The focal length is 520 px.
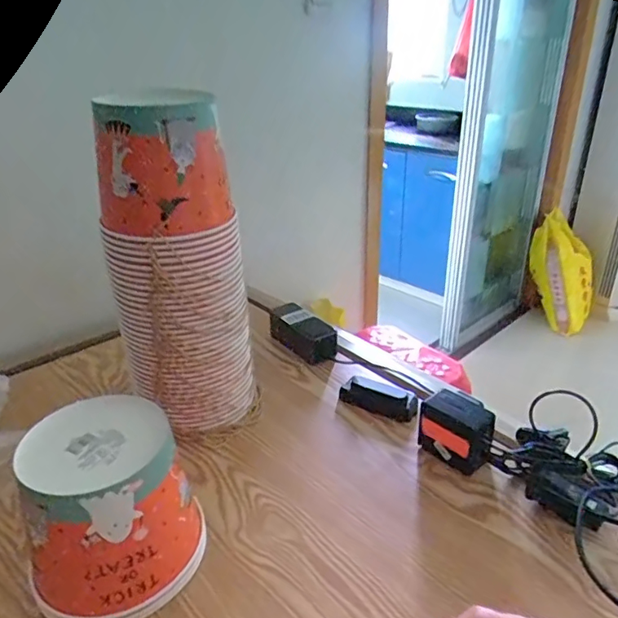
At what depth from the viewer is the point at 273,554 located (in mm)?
533

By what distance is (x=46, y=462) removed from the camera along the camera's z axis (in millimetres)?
452

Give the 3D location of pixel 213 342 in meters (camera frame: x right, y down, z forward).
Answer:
(-0.118, 0.041, 0.643)

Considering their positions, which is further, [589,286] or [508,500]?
[589,286]

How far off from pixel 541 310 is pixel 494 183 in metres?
0.71

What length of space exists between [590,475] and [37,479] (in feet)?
1.86

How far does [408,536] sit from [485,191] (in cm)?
198.2

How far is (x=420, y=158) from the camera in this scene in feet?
8.27

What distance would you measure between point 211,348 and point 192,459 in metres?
0.14

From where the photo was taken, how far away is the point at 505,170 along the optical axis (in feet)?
7.17

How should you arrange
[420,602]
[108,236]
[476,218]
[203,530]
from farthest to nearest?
[476,218] > [108,236] > [203,530] > [420,602]

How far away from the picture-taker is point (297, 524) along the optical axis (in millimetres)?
564

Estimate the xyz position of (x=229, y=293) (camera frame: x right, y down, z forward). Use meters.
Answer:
(-0.097, -0.018, 0.640)

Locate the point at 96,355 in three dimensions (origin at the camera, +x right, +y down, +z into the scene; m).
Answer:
(-0.353, 0.077, 0.872)

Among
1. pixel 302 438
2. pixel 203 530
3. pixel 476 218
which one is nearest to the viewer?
pixel 203 530

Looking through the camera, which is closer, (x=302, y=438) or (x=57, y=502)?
(x=57, y=502)

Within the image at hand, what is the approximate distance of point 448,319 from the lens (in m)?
2.59

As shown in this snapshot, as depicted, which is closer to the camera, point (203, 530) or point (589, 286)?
point (203, 530)

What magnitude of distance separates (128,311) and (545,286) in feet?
7.36

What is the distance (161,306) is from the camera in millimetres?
599

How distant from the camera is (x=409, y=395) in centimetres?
70.8

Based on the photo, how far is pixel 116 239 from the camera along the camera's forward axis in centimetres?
58.2

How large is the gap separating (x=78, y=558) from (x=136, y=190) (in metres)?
0.35
